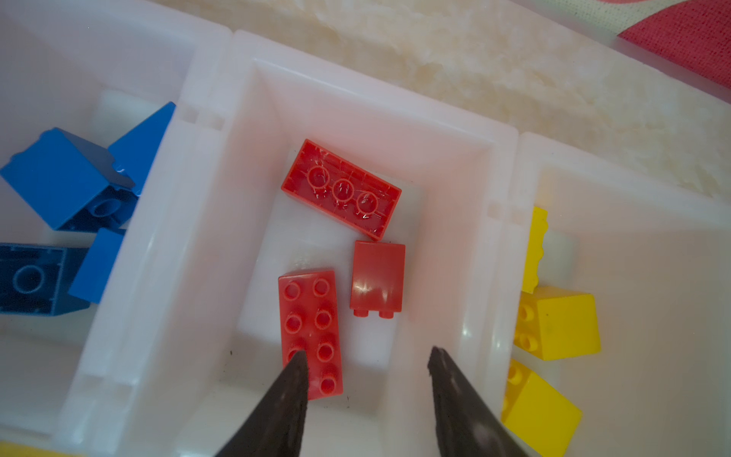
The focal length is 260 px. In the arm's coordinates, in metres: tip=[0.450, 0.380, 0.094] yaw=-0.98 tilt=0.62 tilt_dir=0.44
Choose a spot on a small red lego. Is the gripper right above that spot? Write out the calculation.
Small red lego: at (308, 299)
Spot straight below the gripper: (353, 318)
Error right in the picture ≈ -0.027 m
Error up in the picture ≈ 0.016 m
Picture right, in the arm's axes = (cos(yaw), sin(yaw)) = (cos(-0.98), sin(-0.98)) = (0.557, -0.830)
Picture up, in the arm's axes = (-sin(yaw), cos(yaw)) = (0.830, 0.557)
Move = error right × picture right + error up × picture up = -0.027 × (0.557, -0.830) + 0.016 × (0.830, 0.557) = (-0.002, 0.031) m
New position = tip + move = (0.450, 0.380) + (-0.002, 0.031) = (0.448, 0.411) m
Distance to move = √((-0.002)² + 0.031²) = 0.031 m
Lined up (within 0.02 m)? 0.031 ≥ 0.02, so no
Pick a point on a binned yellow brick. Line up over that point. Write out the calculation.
Binned yellow brick: at (539, 416)
Spot straight below the gripper: (353, 318)
Error right in the picture ≈ 0.101 m
Error up in the picture ≈ -0.046 m
Picture right, in the arm's axes = (cos(yaw), sin(yaw)) = (cos(-0.98), sin(-0.98)) = (0.557, -0.830)
Picture up, in the arm's axes = (-sin(yaw), cos(yaw)) = (0.830, 0.557)
Move = error right × picture right + error up × picture up = 0.101 × (0.557, -0.830) + (-0.046) × (0.830, 0.557) = (0.018, -0.109) m
New position = tip + move = (0.450, 0.380) + (0.018, -0.109) = (0.468, 0.271) m
Distance to move = √(0.018² + (-0.109)²) = 0.110 m
Lined up before moving (within 0.02 m)? 0.110 ≥ 0.02, so no
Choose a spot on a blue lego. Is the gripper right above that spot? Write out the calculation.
Blue lego: at (90, 281)
Spot straight below the gripper: (353, 318)
Error right in the picture ≈ -0.132 m
Error up in the picture ≈ 0.027 m
Picture right, in the arm's axes = (cos(yaw), sin(yaw)) = (cos(-0.98), sin(-0.98)) = (0.557, -0.830)
Picture up, in the arm's axes = (-sin(yaw), cos(yaw)) = (0.830, 0.557)
Move = error right × picture right + error up × picture up = -0.132 × (0.557, -0.830) + 0.027 × (0.830, 0.557) = (-0.051, 0.125) m
New position = tip + move = (0.450, 0.380) + (-0.051, 0.125) = (0.399, 0.505) m
Distance to move = √((-0.051)² + 0.125²) = 0.135 m
Lined up (within 0.02 m)? 0.135 ≥ 0.02, so no
